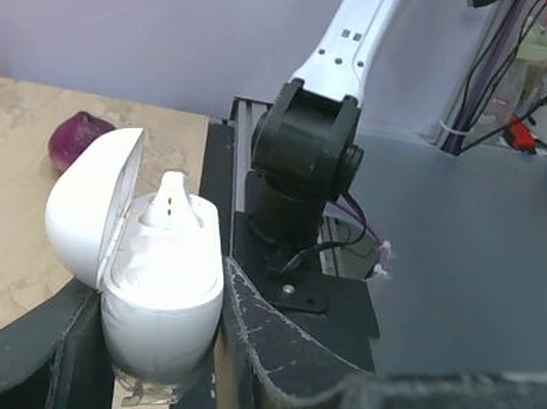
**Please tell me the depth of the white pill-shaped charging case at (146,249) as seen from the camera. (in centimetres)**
Estimated at 11.5 centimetres.

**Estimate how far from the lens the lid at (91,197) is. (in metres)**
Maybe 0.107 metres.

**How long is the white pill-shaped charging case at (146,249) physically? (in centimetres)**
Best guess, 5.2 centimetres.

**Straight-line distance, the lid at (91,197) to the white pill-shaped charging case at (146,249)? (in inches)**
I get 0.7 inches.

